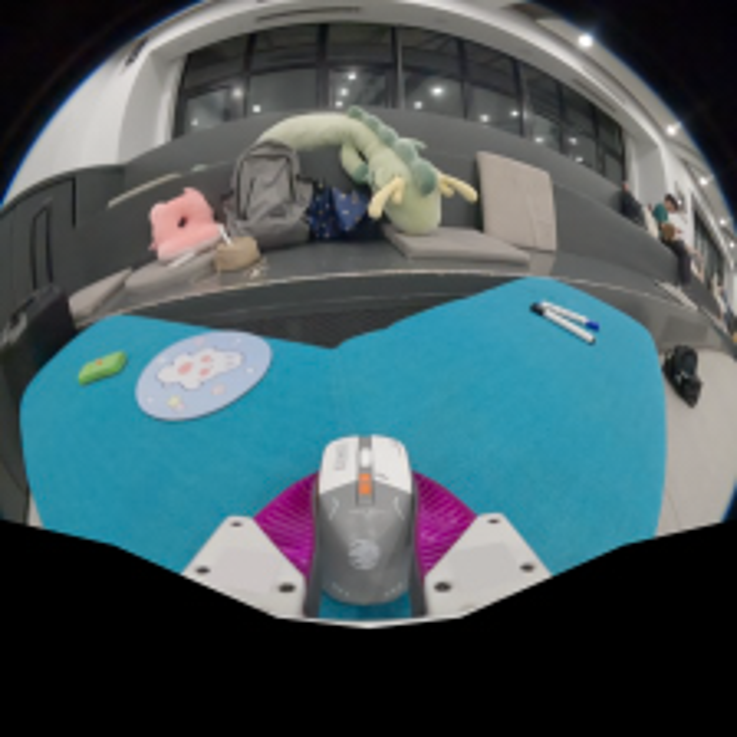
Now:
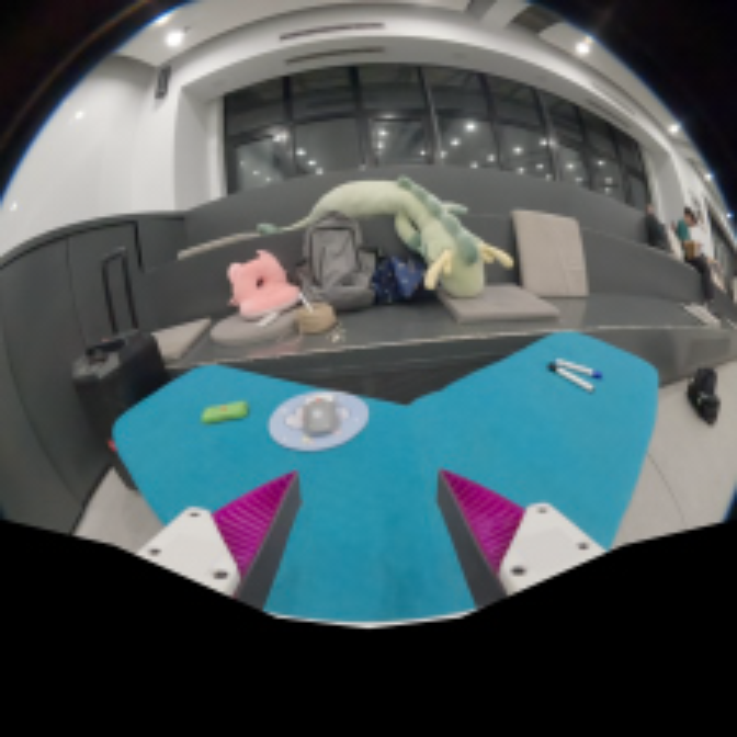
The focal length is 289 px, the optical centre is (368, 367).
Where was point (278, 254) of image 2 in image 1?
[206, 191]
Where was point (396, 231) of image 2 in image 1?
[340, 162]
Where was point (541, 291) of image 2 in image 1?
[505, 237]
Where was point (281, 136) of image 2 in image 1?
[236, 88]
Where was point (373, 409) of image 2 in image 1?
[279, 354]
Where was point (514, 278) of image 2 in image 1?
[475, 220]
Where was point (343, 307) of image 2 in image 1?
[271, 243]
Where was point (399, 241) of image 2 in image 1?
[343, 173]
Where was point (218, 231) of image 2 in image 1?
[154, 179]
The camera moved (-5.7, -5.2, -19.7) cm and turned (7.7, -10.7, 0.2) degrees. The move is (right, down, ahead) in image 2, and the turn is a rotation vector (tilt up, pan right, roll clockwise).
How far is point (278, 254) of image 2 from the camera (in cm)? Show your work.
In image 1: (206, 191)
Lens distortion: too large to triangulate
Depth ~ 128.8 cm
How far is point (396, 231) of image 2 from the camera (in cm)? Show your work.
In image 1: (340, 162)
Lens distortion: too large to triangulate
Depth ~ 125.6 cm
